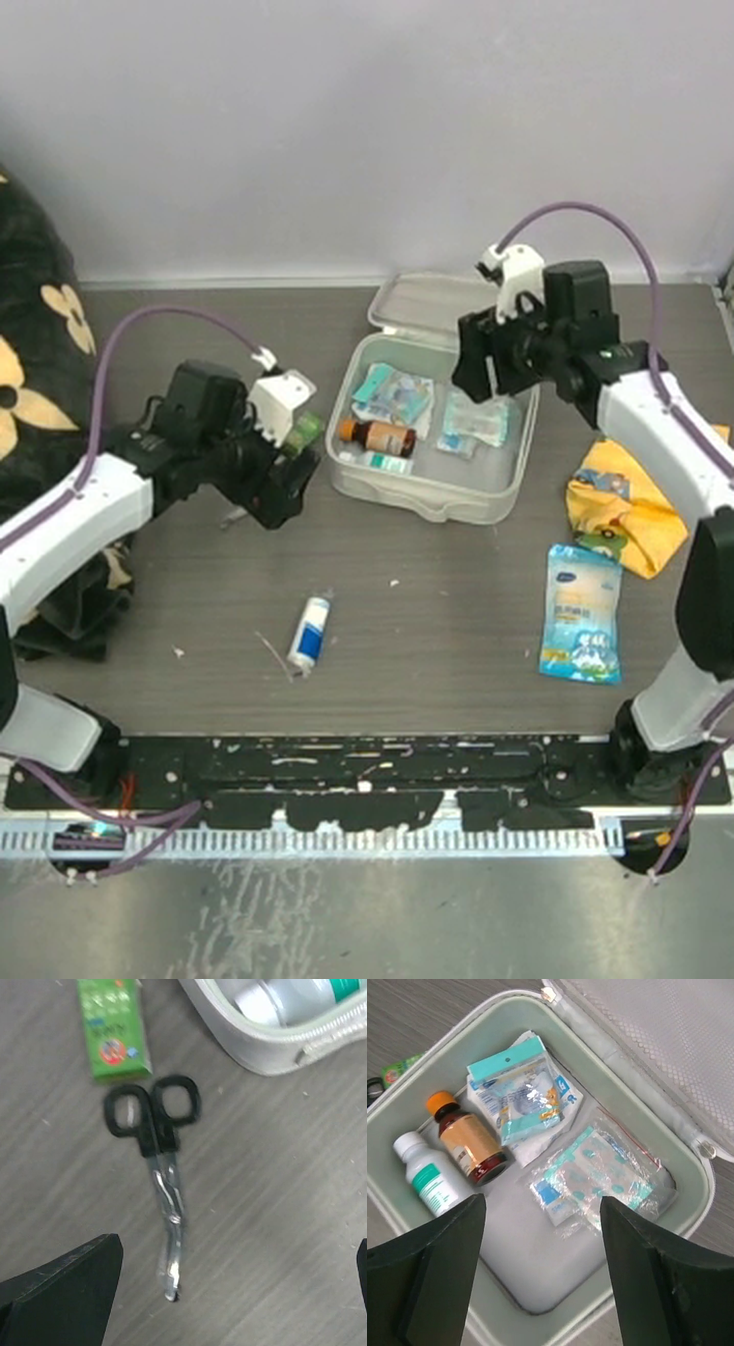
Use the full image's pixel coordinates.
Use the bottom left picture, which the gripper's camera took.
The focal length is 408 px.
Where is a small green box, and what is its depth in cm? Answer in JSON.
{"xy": [111, 1026], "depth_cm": 23.8}
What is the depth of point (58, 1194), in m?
0.270
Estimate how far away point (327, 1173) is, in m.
0.264
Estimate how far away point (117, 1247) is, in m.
0.148
